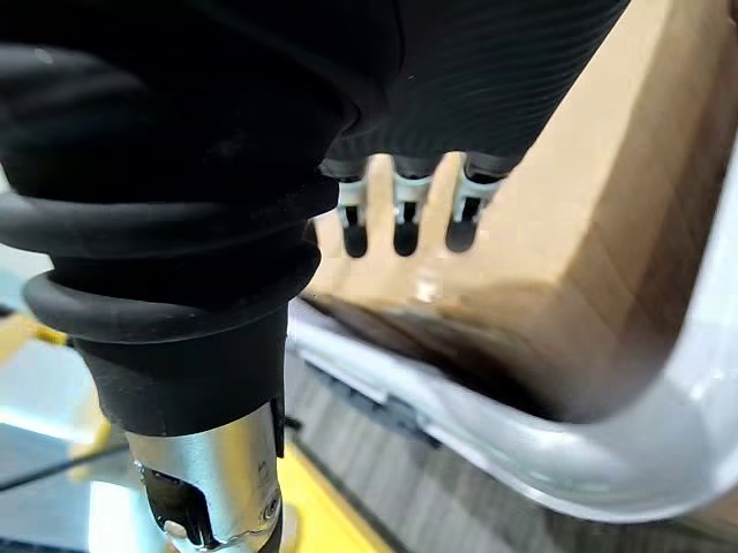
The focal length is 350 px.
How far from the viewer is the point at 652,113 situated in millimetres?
146

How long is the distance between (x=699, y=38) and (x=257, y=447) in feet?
0.826

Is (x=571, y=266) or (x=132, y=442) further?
(x=571, y=266)

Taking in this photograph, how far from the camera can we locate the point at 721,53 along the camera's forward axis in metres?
0.158

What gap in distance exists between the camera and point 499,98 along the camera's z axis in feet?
0.232

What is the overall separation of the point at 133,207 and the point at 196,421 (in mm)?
39

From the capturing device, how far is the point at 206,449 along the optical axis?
6.5 cm

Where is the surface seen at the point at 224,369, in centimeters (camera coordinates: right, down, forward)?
(-2.4, 1.4, 6.1)

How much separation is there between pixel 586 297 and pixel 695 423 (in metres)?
0.052

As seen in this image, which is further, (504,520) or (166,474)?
(504,520)

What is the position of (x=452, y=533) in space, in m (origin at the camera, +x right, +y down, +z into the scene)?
(0.157, 0.425, 0.606)

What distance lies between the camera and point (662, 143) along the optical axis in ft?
0.483

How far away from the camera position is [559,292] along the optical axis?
0.435ft

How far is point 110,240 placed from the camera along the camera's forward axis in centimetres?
4.4

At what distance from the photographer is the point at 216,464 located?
0.067m

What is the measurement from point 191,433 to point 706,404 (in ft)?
0.487

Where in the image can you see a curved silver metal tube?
[600, 461]

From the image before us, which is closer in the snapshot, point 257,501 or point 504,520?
point 257,501
